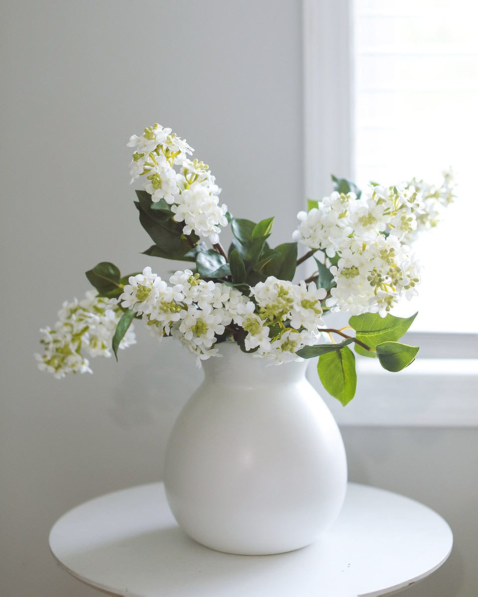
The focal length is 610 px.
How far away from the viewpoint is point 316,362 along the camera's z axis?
3.92ft

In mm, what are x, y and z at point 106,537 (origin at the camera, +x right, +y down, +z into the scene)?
(-189, 341, 865)

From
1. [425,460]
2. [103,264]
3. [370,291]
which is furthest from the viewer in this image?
[425,460]

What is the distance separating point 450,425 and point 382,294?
23.9 inches

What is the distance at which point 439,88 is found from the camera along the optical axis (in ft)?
4.00

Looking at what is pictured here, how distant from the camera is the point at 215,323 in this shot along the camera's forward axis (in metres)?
0.70

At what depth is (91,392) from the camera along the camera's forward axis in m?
1.26

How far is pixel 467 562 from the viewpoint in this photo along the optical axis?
117 cm

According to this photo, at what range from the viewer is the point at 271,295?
26.4 inches

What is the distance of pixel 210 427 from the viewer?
81cm

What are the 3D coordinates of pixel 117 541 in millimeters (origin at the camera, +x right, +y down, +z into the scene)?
(-171, 342, 857)

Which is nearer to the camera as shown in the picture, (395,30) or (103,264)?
(103,264)

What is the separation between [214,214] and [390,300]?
22 cm

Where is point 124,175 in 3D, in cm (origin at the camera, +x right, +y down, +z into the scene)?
(-23, -25, 123)

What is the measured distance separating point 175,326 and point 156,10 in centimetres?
75

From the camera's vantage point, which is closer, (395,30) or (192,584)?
(192,584)

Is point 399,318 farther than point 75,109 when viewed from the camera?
No

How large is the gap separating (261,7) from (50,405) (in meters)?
0.90

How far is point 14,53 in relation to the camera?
48.2 inches

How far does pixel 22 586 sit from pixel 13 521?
14 centimetres

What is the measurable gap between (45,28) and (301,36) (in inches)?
20.1

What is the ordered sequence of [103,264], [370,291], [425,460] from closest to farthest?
[370,291] < [103,264] < [425,460]

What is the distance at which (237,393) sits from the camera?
0.82 meters
